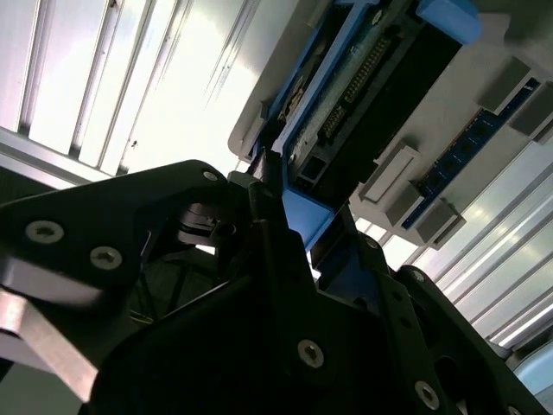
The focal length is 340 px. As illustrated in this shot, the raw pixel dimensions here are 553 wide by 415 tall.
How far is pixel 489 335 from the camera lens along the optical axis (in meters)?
0.398

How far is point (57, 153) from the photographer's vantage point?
280 mm

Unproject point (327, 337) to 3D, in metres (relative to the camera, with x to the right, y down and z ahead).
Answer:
(0.010, 0.026, 0.068)

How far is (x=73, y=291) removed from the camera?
0.060 m

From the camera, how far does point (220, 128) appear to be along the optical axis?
0.893 ft

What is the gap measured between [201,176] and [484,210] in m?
0.299

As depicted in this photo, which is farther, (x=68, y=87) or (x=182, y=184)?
(x=68, y=87)

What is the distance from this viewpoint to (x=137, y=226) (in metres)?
0.082

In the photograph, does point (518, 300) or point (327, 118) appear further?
point (518, 300)

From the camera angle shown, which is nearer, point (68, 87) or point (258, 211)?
point (258, 211)

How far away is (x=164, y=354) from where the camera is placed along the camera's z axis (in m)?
0.060

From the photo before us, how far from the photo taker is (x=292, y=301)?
0.073 metres

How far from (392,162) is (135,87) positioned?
0.673 ft

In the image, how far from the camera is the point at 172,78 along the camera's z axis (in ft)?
0.829

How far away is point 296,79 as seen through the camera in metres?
0.204

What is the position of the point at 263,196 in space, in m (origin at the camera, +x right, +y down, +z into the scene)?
(-0.004, -0.003, 0.112)

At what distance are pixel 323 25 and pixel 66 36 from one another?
17.9cm

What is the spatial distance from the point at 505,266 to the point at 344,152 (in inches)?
12.79

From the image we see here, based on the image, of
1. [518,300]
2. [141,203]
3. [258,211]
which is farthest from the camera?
[518,300]

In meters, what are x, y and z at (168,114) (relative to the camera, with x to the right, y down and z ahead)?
(-0.083, -0.071, 0.266)

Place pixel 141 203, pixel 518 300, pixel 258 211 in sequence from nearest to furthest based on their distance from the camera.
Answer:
pixel 141 203 < pixel 258 211 < pixel 518 300

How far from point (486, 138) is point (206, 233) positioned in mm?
223

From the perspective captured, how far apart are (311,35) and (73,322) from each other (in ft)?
0.717
